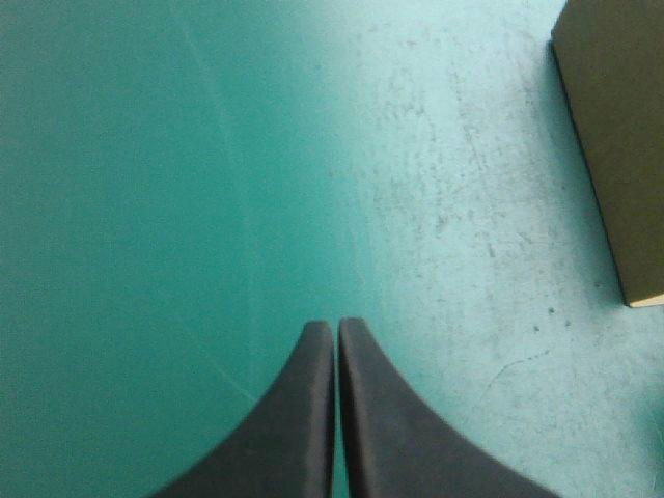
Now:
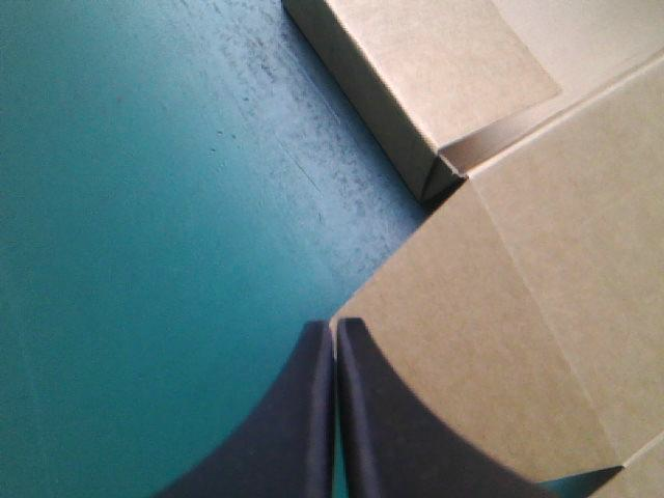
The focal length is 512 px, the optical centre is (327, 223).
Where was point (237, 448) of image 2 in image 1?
on the gripper
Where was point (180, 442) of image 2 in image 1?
out of view
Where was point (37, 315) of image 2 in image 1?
hidden
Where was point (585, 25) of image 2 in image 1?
out of view
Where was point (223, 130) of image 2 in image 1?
[557, 314]
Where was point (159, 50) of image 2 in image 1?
[506, 189]
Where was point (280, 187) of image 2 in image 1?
[612, 418]
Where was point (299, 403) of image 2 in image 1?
on the gripper
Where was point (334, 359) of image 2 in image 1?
on the gripper
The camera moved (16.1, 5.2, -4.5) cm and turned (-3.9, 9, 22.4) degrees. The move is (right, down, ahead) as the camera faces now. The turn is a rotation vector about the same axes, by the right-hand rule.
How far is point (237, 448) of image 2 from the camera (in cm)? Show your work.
Same point in image 1: it moves with the camera, so can't triangulate
Depth ≈ 7.0 cm
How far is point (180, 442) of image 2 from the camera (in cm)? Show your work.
Same point in image 1: out of view, so can't triangulate
Depth ≈ 31.9 cm
